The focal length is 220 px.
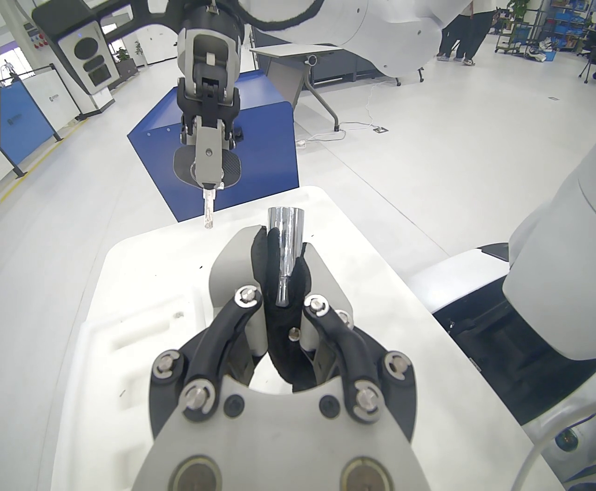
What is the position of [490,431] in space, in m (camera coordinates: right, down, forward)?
(0.246, 0.218, 0.238)

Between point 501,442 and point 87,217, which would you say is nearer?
point 501,442

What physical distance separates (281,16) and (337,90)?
4.431m

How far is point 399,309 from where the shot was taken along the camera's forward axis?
364 millimetres

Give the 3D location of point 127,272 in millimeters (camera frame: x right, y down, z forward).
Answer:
(-362, 53, 503)

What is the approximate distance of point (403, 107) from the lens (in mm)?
2786

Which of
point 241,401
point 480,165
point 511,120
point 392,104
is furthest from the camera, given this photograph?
point 392,104

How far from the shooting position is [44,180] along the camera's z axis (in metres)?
2.566

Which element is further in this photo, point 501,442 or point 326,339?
point 501,442

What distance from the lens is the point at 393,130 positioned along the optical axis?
7.692 ft

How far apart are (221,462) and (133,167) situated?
301.0 centimetres

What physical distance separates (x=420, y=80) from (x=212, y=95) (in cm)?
493.5

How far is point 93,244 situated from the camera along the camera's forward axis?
1.568 meters

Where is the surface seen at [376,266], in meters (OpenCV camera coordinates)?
(0.178, 0.033, 0.432)

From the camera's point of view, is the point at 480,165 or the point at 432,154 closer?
the point at 480,165

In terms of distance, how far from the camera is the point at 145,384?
30.3cm

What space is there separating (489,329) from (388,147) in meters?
1.988

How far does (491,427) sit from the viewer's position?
9.47 inches

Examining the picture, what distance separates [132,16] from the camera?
16.5 cm

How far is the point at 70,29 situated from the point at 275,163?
1.754 ft

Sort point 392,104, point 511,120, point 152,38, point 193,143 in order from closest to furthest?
1. point 193,143
2. point 511,120
3. point 392,104
4. point 152,38

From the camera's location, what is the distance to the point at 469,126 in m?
2.229
